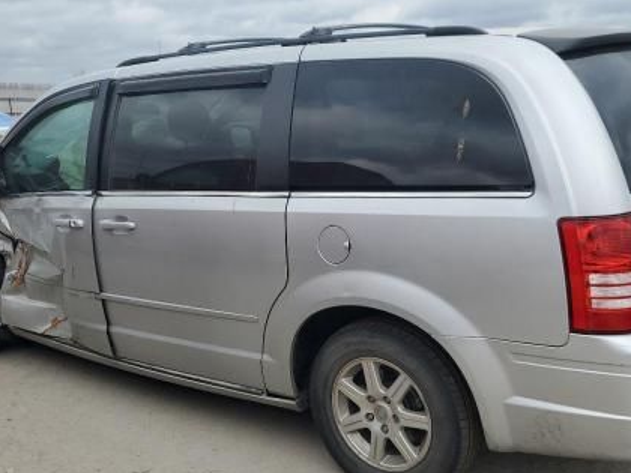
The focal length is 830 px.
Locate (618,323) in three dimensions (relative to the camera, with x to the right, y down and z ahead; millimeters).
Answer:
(1018, 293, 2769)

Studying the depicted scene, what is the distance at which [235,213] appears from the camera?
3.68 m

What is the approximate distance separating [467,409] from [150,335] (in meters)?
1.77

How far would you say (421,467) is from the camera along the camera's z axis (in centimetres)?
327

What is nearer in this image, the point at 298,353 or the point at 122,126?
the point at 298,353

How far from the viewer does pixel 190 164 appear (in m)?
3.95

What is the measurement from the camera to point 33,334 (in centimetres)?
502

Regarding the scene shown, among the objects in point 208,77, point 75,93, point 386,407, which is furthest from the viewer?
point 75,93

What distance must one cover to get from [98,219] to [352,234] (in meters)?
1.64

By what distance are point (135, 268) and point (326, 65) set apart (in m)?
1.43

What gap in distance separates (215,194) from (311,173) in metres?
0.55

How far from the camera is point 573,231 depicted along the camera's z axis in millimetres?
2767

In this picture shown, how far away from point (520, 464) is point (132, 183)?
90.7 inches

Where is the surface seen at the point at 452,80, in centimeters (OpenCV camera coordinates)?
(52, -59, 316)

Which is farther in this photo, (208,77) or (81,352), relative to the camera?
(81,352)

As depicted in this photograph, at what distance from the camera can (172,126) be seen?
4.08m

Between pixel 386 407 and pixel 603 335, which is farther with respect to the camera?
pixel 386 407

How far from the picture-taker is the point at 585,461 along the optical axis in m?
3.69

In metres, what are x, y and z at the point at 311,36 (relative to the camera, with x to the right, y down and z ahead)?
(-0.02, -0.90, 3.80)

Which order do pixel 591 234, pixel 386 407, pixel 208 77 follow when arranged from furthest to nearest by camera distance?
1. pixel 208 77
2. pixel 386 407
3. pixel 591 234

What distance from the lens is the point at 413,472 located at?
329 cm

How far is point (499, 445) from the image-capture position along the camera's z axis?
3.06m

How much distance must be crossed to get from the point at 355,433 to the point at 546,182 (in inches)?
53.6
